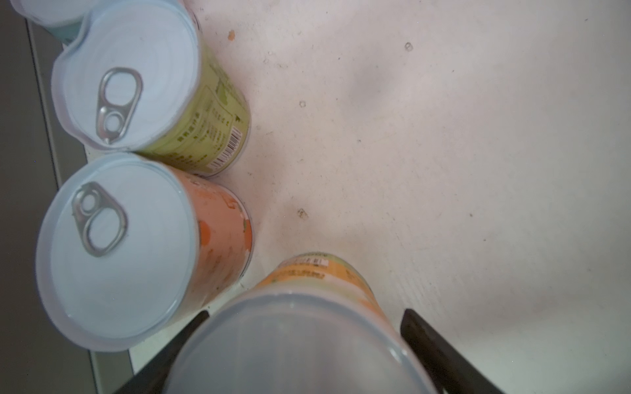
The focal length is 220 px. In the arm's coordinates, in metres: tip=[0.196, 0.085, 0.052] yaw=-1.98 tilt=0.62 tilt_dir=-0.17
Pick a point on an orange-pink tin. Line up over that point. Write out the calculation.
Orange-pink tin: at (116, 249)
Going straight down, the gripper lands at: (312, 292)
Offset right in the picture ≈ -0.076 m
Offset up in the picture ≈ 0.029 m
Picture right, in the arm's axes = (cos(yaw), sin(yaw)) = (cos(-1.98), sin(-1.98)) = (-0.398, -0.917)
Picture up, in the arm's axes = (-sin(yaw), cos(yaw)) = (0.917, -0.398)
Move = offset right × picture right + offset up × picture up = -0.076 × (-0.398, -0.917) + 0.029 × (0.917, -0.398) = (0.057, 0.058) m
Goal = tip + move = (0.196, 0.085) + (0.057, 0.058) = (0.253, 0.143) m
Length of the move = √(0.057² + 0.058²) = 0.081 m
Lined up already (within 0.02 m)? 0.081 ≥ 0.02, so no
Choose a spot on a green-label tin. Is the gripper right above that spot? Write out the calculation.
Green-label tin: at (126, 75)
Going straight down, the gripper lands at: (312, 292)
Offset right in the picture ≈ -0.078 m
Offset up in the picture ≈ 0.104 m
Picture right, in the arm's axes = (cos(yaw), sin(yaw)) = (cos(-1.98), sin(-1.98)) = (-0.398, -0.917)
Picture up, in the arm's axes = (-sin(yaw), cos(yaw)) = (0.917, -0.398)
Move = offset right × picture right + offset up × picture up = -0.078 × (-0.398, -0.917) + 0.104 × (0.917, -0.398) = (0.126, 0.030) m
Goal = tip + move = (0.196, 0.085) + (0.126, 0.030) = (0.322, 0.115) m
Length of the move = √(0.126² + 0.030²) = 0.130 m
Lined up (within 0.02 m)? 0.130 ≥ 0.02, so no
